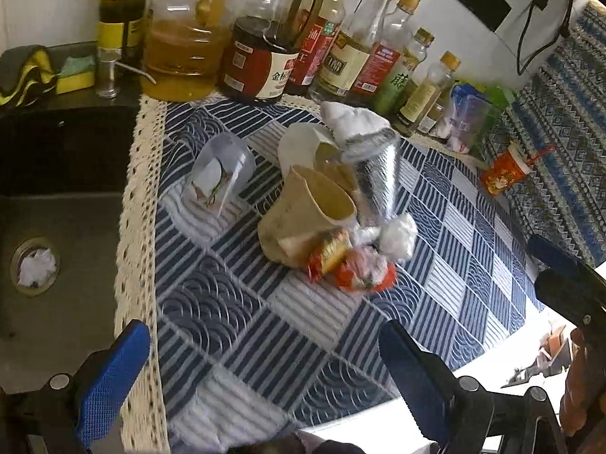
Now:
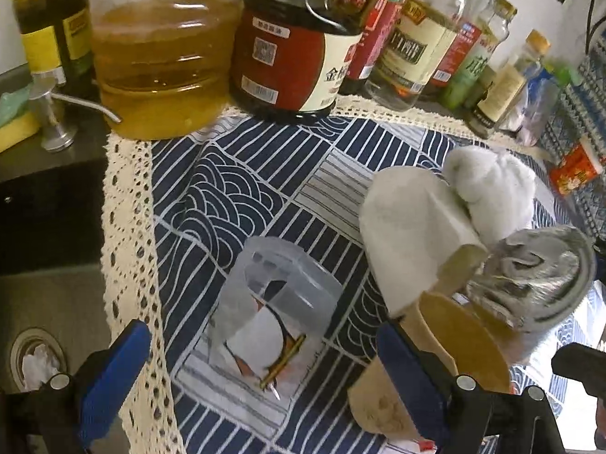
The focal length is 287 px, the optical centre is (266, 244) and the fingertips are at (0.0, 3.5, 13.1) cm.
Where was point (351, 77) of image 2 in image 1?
[295, 82]
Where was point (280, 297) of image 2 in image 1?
[222, 154]
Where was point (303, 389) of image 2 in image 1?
[232, 226]
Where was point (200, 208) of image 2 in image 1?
[190, 132]
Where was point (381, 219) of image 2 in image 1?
[287, 144]
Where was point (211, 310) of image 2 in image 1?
[186, 174]
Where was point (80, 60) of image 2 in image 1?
[132, 48]
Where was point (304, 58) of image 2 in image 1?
[259, 65]
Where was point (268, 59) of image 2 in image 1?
[240, 65]
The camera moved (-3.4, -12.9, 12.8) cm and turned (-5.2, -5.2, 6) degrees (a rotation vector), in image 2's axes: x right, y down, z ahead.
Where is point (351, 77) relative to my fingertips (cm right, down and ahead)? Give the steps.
In image 1: (295, 82)
Lens distortion: too large to triangulate
Depth: about 25.4 cm
Right of the camera: about 8.9 cm
Down from the camera: about -17.5 cm
Offset = (right, down, depth) - fingertips = (8.9, -17.5, 25.4) - (0.0, 3.5, 13.1) = (8.9, -21.0, 12.3) cm
Between the fingers? no
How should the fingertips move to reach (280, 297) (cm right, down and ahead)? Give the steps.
In image 1: (222, 154)
Lens distortion: small
With the camera's turn undone = (222, 154) rotated by (5.2, 5.2, -6) degrees = (237, 130)
Disparity in y = 130 - 297 = -167 px
Pixels from centre = 130 - 244 = -114 px
Depth = (focal length * move down - pixels from centre * move ahead) / disparity = (287 * (-12.9) - (-114) * 12.8) / (-167) = (-3702.3 - (-1459.2)) / (-167) = -2243.1 / (-167) = 13.4 cm
Right of the camera = (x - centre x) * depth / focal length = (280 - 266) * 13.4 / 287 = 0.7 cm
Down from the camera = (y - centre y) * depth / focal length = (297 - 244) * 13.4 / 287 = 2.5 cm
Offset = (right, down, depth) - fingertips = (0.7, 2.5, 13.4) - (0.0, 3.5, 13.1) = (0.7, -1.0, 0.3) cm
Between the fingers? maybe
